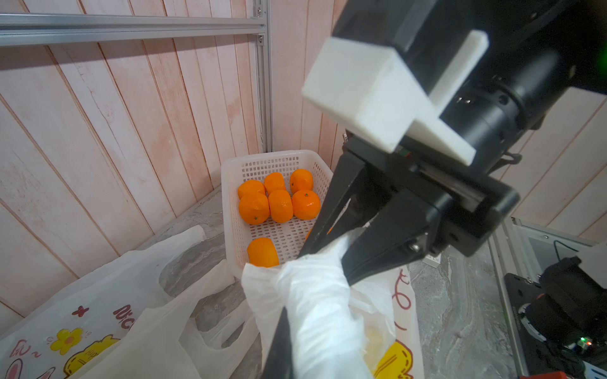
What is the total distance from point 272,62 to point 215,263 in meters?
0.58

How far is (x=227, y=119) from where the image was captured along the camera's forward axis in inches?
24.84

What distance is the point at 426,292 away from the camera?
0.42m

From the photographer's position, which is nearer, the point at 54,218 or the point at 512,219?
the point at 54,218

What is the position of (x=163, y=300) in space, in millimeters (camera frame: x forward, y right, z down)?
(378, -239, 178)

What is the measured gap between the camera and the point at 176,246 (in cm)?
45.7

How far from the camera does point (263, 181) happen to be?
59.9 cm

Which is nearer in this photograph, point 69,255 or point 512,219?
point 69,255

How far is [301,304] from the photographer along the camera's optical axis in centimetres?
8.9

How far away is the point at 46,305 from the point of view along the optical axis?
1.148 ft

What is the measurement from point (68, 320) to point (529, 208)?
101.4 centimetres

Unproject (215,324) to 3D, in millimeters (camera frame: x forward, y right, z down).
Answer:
(357, -138, 206)

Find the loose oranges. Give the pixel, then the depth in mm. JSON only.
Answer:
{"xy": [279, 204], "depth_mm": 490}

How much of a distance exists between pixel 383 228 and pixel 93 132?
49.4cm

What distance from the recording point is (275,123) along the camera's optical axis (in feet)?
2.53

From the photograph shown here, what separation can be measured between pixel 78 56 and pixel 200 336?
455mm

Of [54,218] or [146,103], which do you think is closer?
[54,218]

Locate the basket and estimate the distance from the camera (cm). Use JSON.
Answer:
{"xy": [230, 210], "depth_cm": 42.4}

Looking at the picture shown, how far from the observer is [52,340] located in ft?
1.01
